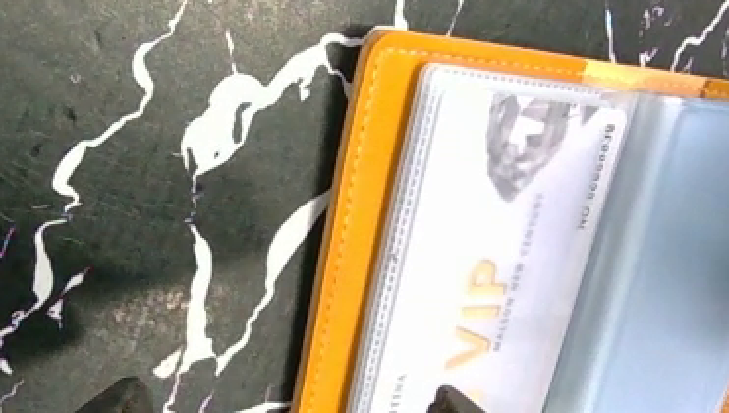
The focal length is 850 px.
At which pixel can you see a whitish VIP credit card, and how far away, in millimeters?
[474, 278], 191 millimeters

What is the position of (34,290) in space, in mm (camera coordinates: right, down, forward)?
(-60, 15, 149)

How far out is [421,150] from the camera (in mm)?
173

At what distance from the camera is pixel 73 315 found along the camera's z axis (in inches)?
6.06

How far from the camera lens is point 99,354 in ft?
0.521

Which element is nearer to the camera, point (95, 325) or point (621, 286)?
point (95, 325)

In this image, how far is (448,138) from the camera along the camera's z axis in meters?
0.175

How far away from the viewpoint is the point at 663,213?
0.215 meters

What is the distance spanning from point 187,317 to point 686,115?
0.412ft

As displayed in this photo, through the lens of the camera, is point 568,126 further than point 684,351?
No

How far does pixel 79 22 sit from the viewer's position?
0.463 ft

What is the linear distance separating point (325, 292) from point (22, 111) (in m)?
0.069

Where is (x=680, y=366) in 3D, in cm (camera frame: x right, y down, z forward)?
(8.7, 4.5, 23.9)

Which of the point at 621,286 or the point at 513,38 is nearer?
the point at 513,38

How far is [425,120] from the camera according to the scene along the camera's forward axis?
6.74 inches

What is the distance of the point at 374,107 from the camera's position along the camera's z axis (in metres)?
0.167

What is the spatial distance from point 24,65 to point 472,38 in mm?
91

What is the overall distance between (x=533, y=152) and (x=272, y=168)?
0.192ft
